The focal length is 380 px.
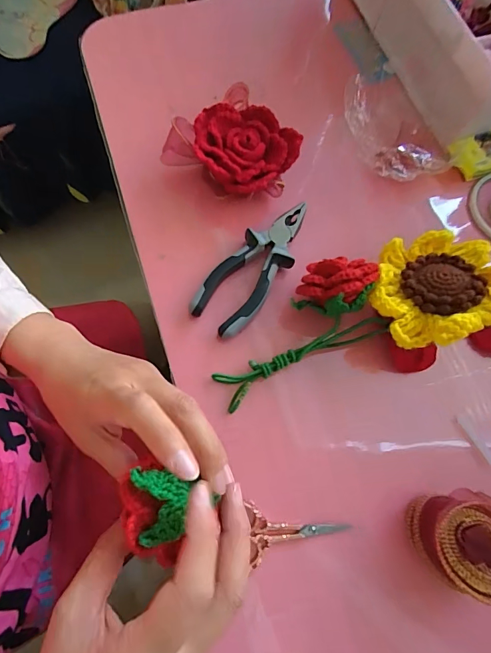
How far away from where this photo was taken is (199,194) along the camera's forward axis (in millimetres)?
413

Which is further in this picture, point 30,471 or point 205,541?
point 30,471

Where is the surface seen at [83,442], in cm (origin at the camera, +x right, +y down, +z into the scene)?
(-10.6, 7.5, 23.9)

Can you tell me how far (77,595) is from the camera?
0.19 m

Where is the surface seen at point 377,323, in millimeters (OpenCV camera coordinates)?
(113, -3, 346)

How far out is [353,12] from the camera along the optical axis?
1.555ft

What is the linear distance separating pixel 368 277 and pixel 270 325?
0.344ft

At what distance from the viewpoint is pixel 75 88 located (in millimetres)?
785

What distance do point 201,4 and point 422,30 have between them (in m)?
0.27

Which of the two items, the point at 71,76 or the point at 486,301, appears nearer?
the point at 486,301

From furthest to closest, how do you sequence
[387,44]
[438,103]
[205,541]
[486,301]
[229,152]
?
[387,44] > [438,103] > [229,152] > [486,301] > [205,541]

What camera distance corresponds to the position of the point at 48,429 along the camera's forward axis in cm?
46.9

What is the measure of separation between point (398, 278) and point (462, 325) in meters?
0.07

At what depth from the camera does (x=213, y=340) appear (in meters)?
0.36

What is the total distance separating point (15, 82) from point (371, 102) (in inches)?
29.73

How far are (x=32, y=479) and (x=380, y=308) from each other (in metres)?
0.40

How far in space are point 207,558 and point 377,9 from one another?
1.876ft

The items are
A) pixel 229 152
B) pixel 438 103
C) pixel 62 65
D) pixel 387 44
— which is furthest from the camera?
pixel 62 65

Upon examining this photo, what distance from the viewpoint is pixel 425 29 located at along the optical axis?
408 millimetres

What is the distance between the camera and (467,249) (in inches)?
13.87

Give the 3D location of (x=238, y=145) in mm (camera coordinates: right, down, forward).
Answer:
(-8, -173, 364)

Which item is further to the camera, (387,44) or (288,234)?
(387,44)

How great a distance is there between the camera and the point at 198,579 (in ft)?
0.56
